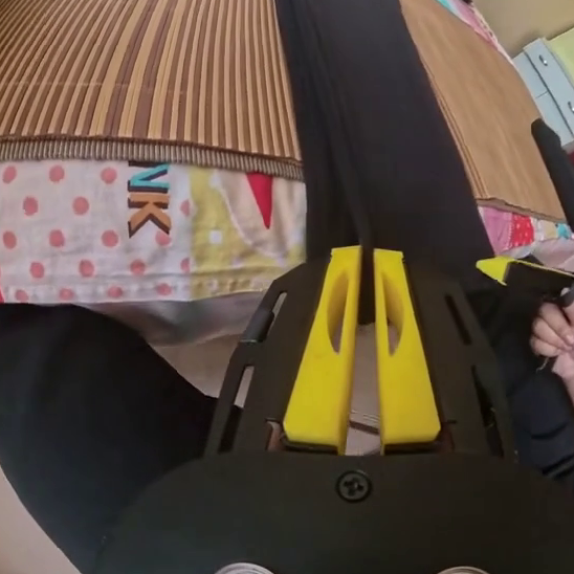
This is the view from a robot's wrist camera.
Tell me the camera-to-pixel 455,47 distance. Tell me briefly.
Along the camera's viewing axis, pixel 455,47 is 53 cm out.
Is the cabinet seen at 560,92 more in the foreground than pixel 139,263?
No.
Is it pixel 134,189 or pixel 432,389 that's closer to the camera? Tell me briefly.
Measured from the camera, the closer of pixel 134,189 and pixel 432,389 is pixel 432,389.
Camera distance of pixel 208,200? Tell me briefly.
The z-distance from the camera to pixel 208,200 is 20 cm.
